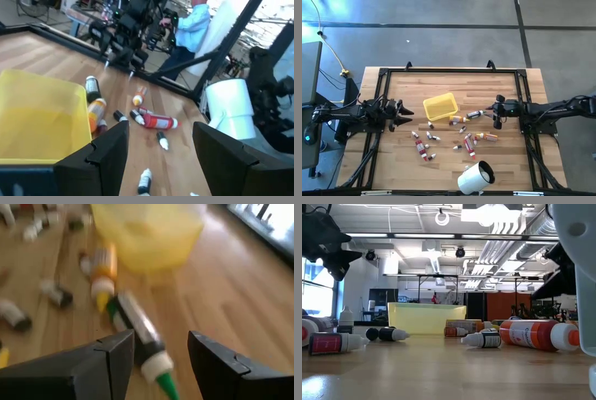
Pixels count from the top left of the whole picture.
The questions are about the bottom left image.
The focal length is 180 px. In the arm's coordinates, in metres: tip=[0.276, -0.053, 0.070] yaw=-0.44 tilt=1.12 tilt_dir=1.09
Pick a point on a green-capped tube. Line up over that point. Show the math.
Green-capped tube: at (142, 339)
Where the gripper would land: (151, 380)
Offset right in the image: about -0.010 m
Offset up in the image: about 0.031 m
Image right, in the arm's axes = (cos(yaw), sin(yaw)) = (cos(-0.44), sin(-0.44)) = (0.905, -0.426)
Image up, in the arm's axes = (-sin(yaw), cos(yaw)) = (0.426, 0.905)
Move = offset right * image right + offset up * image up = -0.010 * (0.905, -0.426) + 0.031 * (0.426, 0.905) = (0.004, 0.032) m
New position = tip + move = (0.276, -0.053) + (0.004, 0.032) = (0.280, -0.021) m
Distance to move = sqrt(0.004^2 + 0.032^2) = 0.032 m
Already lined up (within 0.02 m)? 0.032 >= 0.02, so no
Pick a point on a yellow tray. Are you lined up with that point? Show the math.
Yellow tray: at (148, 232)
Where the gripper would land: (151, 380)
Offset right in the image: about -0.007 m
Offset up in the image: about 0.180 m
Image right, in the arm's axes = (cos(yaw), sin(yaw)) = (cos(-0.44), sin(-0.44)) = (0.905, -0.426)
Image up, in the arm's axes = (-sin(yaw), cos(yaw)) = (0.426, 0.905)
Move = offset right * image right + offset up * image up = -0.007 * (0.905, -0.426) + 0.180 * (0.426, 0.905) = (0.070, 0.166) m
New position = tip + move = (0.276, -0.053) + (0.070, 0.166) = (0.346, 0.113) m
Distance to move = sqrt(0.070^2 + 0.166^2) = 0.180 m
Lined up (within 0.02 m)? 0.180 >= 0.02, so no
